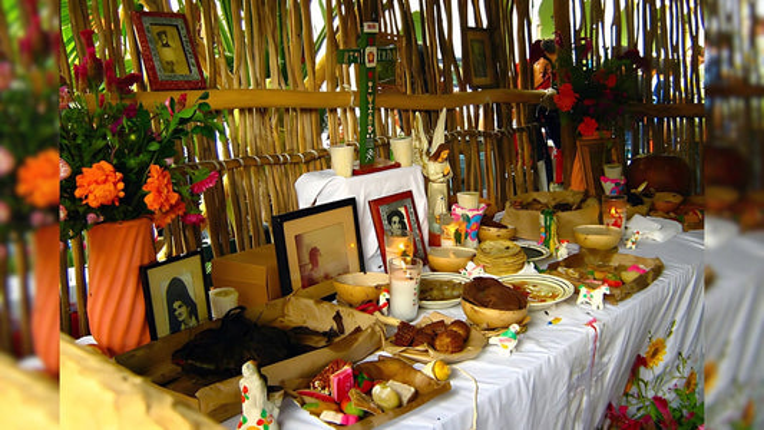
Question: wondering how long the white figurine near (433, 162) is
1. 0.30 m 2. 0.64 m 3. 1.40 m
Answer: 1. 0.30 m

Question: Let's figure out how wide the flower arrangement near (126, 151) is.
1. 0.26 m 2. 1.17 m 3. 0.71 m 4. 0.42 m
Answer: 4. 0.42 m

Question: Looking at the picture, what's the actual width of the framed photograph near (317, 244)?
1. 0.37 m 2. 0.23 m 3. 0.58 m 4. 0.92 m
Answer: 2. 0.23 m

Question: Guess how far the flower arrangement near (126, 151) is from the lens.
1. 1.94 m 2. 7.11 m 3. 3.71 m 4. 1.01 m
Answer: 1. 1.94 m

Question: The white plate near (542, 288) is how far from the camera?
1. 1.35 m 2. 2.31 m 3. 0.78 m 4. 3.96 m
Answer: 2. 2.31 m

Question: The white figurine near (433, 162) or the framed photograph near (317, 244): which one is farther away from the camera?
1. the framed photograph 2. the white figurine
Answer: 2. the white figurine

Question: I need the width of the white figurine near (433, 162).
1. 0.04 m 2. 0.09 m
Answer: 2. 0.09 m

